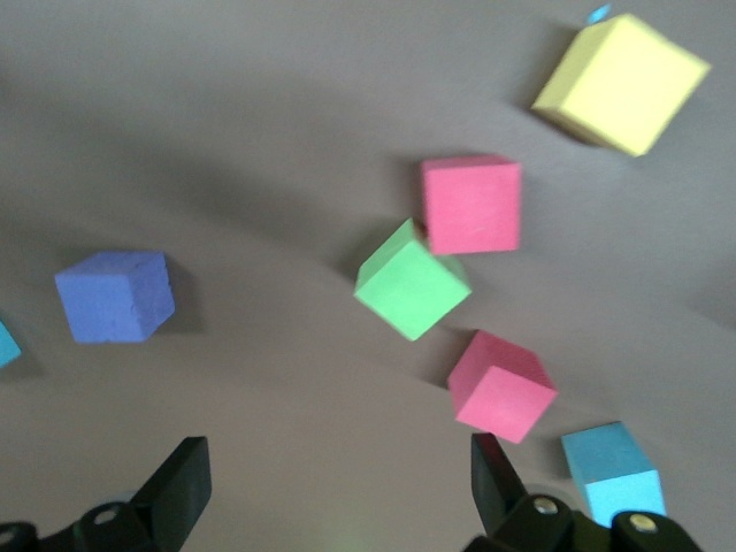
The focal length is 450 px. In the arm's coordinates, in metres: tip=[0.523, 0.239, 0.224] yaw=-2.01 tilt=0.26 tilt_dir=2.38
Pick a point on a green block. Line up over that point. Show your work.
Green block: at (409, 286)
Where the gripper would land: (372, 275)
Gap right in the image ~ 0.027 m
Gap up in the image ~ -0.008 m
Image right, in the arm's axes = (cos(yaw), sin(yaw)) = (cos(-2.01), sin(-2.01)) = (-0.425, -0.905)
Image up, in the arm's axes = (-sin(yaw), cos(yaw)) = (0.905, -0.425)
Move = gap right * image right + gap up * image up = 0.027 * (-0.425, -0.905) + (-0.008) * (0.905, -0.425) = (-0.019, -0.021) m
New position = tip + move = (0.523, 0.239) + (-0.019, -0.021) = (0.504, 0.218) m
Length of the move = sqrt((-0.019)**2 + (-0.021)**2) = 0.028 m
Lined up before the move (within 0.02 m)? 0.028 >= 0.02, so no
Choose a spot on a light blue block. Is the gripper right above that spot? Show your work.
Light blue block: at (616, 480)
Where the gripper would land: (372, 275)
Gap right in the image ~ 0.208 m
Gap up in the image ~ -0.183 m
Image right, in the arm's axes = (cos(yaw), sin(yaw)) = (cos(-2.01), sin(-2.01)) = (-0.425, -0.905)
Image up, in the arm's axes = (-sin(yaw), cos(yaw)) = (0.905, -0.425)
Move = gap right * image right + gap up * image up = 0.208 * (-0.425, -0.905) + (-0.183) * (0.905, -0.425) = (-0.254, -0.110) m
New position = tip + move = (0.523, 0.239) + (-0.254, -0.110) = (0.269, 0.129) m
Length of the move = sqrt((-0.254)**2 + (-0.110)**2) = 0.277 m
Lined up (within 0.02 m)? 0.277 >= 0.02, so no
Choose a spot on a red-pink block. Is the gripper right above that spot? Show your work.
Red-pink block: at (501, 390)
Where the gripper would land: (372, 275)
Gap right in the image ~ 0.102 m
Gap up in the image ~ -0.096 m
Image right, in the arm's axes = (cos(yaw), sin(yaw)) = (cos(-2.01), sin(-2.01)) = (-0.425, -0.905)
Image up, in the arm's axes = (-sin(yaw), cos(yaw)) = (0.905, -0.425)
Move = gap right * image right + gap up * image up = 0.102 * (-0.425, -0.905) + (-0.096) * (0.905, -0.425) = (-0.130, -0.052) m
New position = tip + move = (0.523, 0.239) + (-0.130, -0.052) = (0.393, 0.187) m
Length of the move = sqrt((-0.130)**2 + (-0.052)**2) = 0.140 m
Lined up (within 0.02 m)? 0.140 >= 0.02, so no
